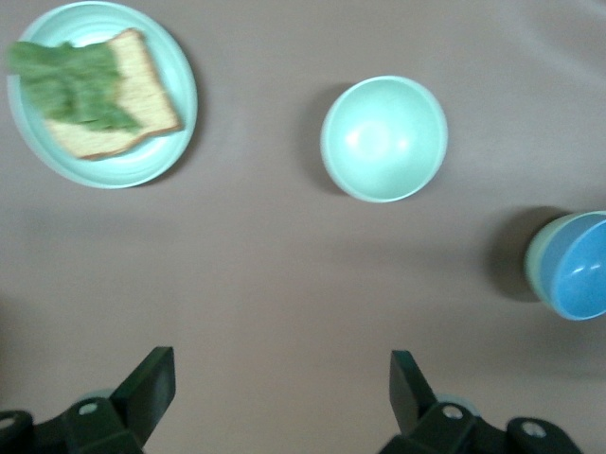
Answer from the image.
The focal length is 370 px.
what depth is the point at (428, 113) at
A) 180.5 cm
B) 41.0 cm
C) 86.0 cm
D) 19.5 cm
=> B
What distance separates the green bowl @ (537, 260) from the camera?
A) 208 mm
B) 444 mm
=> B
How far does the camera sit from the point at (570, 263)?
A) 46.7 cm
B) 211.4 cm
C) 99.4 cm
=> A
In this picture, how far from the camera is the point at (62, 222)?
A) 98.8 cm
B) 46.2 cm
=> B
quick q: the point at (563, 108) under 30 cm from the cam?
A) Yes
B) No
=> B
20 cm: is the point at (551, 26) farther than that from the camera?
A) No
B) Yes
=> B
